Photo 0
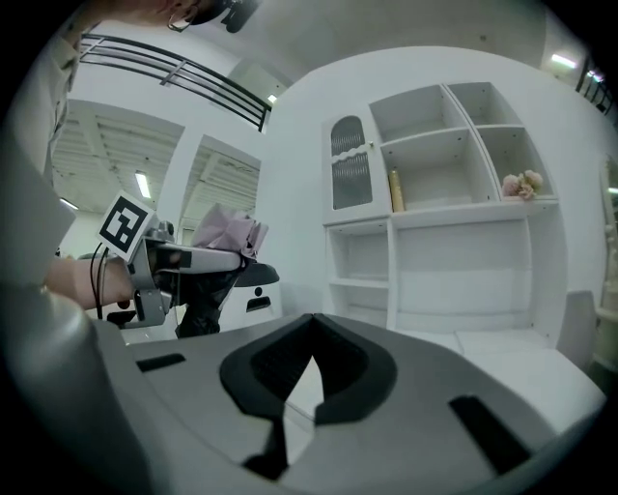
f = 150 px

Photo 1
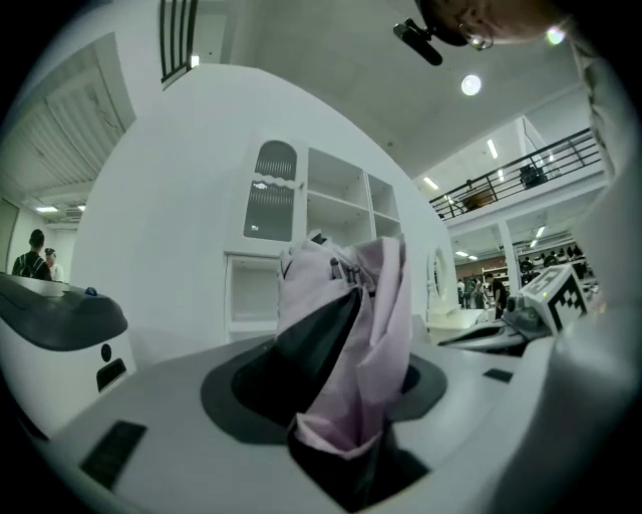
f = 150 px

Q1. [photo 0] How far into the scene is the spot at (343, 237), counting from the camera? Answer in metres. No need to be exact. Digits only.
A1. 0.77

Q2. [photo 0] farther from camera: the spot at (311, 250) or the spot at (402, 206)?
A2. spot at (311, 250)

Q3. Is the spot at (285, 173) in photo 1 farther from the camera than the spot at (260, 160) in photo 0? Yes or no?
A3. No

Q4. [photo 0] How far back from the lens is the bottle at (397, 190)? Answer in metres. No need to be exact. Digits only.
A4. 0.55

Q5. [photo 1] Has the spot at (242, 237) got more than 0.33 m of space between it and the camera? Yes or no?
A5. Yes

